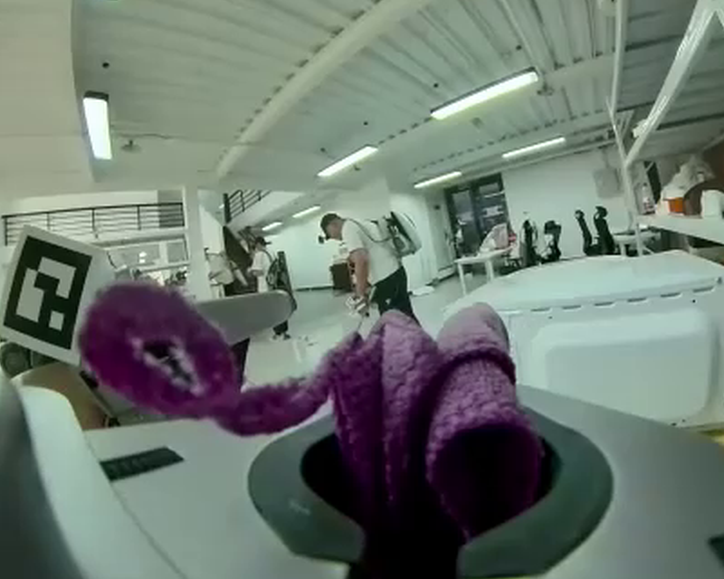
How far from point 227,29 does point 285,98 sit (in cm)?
91.6

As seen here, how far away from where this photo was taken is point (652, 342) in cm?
21.7

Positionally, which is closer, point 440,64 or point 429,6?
point 429,6

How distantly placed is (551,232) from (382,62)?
411.6cm

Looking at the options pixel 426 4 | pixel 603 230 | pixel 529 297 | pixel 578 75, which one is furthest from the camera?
pixel 603 230

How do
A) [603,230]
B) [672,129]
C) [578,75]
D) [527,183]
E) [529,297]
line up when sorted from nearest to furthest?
[529,297]
[672,129]
[578,75]
[603,230]
[527,183]

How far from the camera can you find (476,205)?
15.671 feet

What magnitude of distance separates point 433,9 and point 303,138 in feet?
8.612

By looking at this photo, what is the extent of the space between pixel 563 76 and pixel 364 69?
7.831 ft

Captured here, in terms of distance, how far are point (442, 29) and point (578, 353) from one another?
2.697 m

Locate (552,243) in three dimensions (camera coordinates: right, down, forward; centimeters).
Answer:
(347.7, -76.9, 413.9)

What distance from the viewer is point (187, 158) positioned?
3593 millimetres

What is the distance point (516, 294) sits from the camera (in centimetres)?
38.3

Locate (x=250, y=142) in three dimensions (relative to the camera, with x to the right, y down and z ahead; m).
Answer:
(-1.521, -1.818, 3.220)

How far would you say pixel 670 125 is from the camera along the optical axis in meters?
0.532

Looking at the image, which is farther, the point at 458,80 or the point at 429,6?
the point at 458,80

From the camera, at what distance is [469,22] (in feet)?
4.959

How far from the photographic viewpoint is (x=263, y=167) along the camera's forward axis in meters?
4.322

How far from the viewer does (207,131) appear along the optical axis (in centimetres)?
303.1

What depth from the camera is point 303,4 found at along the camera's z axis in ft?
4.464

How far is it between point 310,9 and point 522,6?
1.739 meters

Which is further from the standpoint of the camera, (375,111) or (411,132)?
(411,132)

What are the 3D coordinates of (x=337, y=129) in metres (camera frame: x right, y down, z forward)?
(-0.437, -2.224, 3.499)
